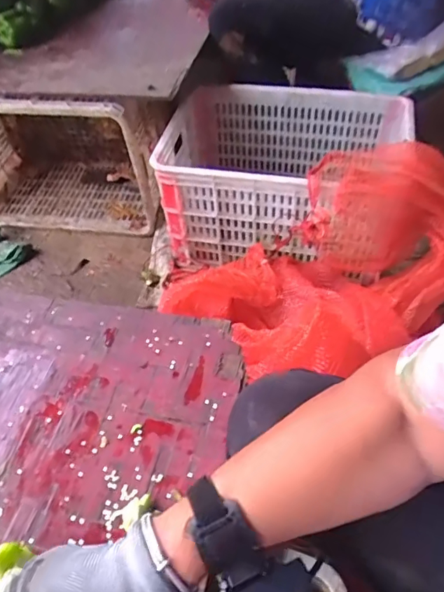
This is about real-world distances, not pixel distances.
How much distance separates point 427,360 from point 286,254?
0.762 meters

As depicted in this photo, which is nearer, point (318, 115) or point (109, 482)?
point (109, 482)

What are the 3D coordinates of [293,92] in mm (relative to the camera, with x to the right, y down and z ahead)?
(173, -490, 1143)

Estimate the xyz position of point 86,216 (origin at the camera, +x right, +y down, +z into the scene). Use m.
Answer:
(-0.362, -0.212, 1.271)

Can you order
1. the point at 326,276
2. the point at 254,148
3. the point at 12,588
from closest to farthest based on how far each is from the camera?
1. the point at 12,588
2. the point at 326,276
3. the point at 254,148

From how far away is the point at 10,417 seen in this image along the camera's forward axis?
0.532 meters

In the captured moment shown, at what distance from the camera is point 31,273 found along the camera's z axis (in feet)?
3.777

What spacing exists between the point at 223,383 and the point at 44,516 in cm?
22.4

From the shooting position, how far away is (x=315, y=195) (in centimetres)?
90.7

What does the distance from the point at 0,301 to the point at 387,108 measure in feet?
3.167

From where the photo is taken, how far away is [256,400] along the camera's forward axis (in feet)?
1.314

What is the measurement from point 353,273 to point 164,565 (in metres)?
0.816

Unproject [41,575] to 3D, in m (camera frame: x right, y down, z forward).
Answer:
(-0.118, 0.183, 0.309)

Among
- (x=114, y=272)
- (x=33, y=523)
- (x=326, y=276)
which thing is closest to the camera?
(x=33, y=523)

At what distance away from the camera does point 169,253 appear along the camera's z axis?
112.9 cm

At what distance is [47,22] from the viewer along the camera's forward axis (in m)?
1.271

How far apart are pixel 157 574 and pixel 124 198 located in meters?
1.124

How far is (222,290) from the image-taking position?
900 millimetres

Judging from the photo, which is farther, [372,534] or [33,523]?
[33,523]

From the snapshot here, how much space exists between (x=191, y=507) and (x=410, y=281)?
27.65 inches

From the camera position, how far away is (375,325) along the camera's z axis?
2.751 ft

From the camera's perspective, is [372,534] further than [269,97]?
No

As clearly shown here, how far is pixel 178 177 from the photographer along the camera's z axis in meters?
0.940
